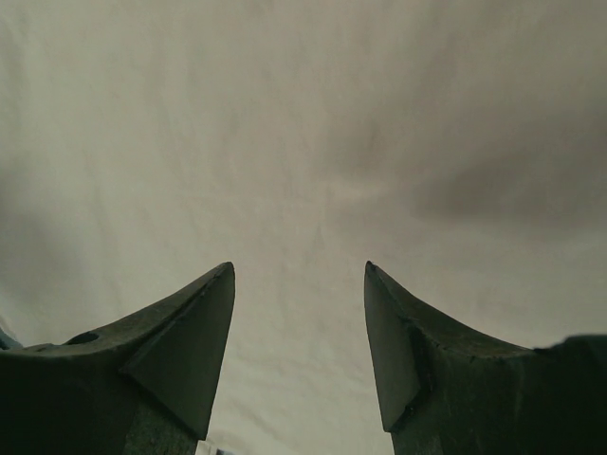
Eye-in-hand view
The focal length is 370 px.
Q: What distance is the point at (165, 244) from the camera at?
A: I'd estimate 0.260 meters.
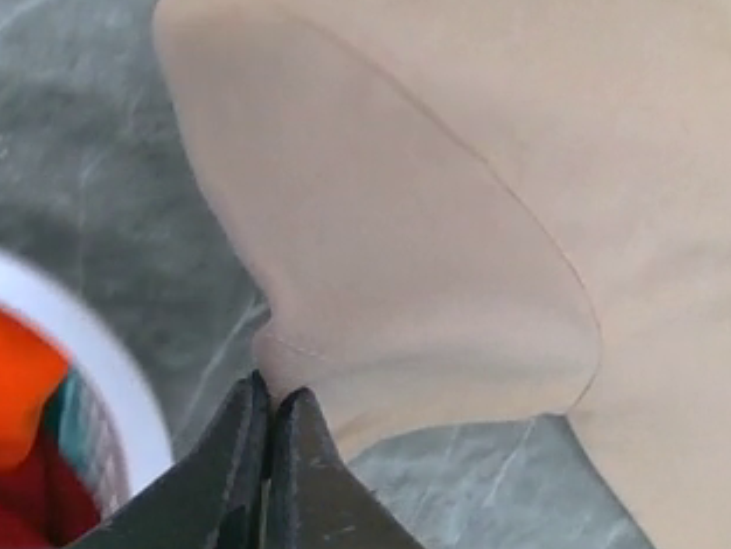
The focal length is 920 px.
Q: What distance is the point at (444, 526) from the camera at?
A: I'd estimate 0.378 meters.
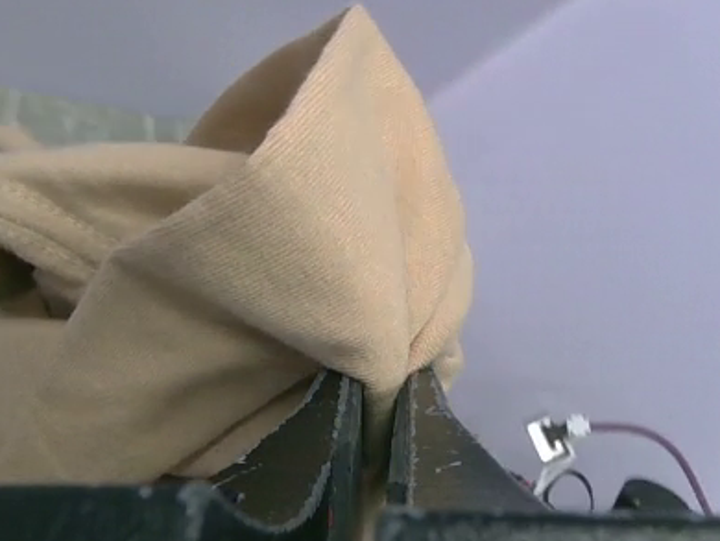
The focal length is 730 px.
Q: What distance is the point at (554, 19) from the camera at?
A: I'd estimate 0.918 meters.
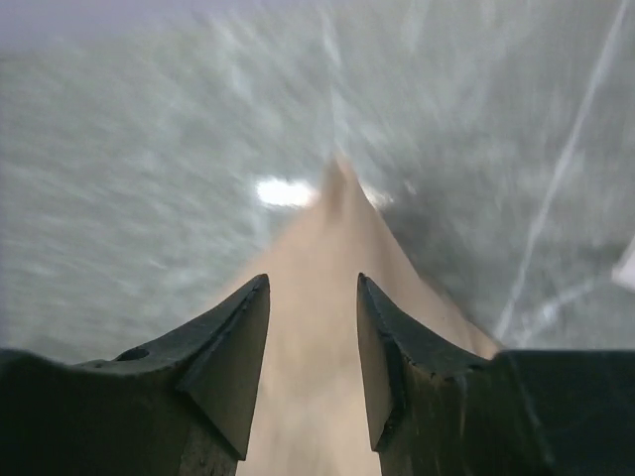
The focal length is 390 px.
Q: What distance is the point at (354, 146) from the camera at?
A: I'd estimate 0.369 meters.
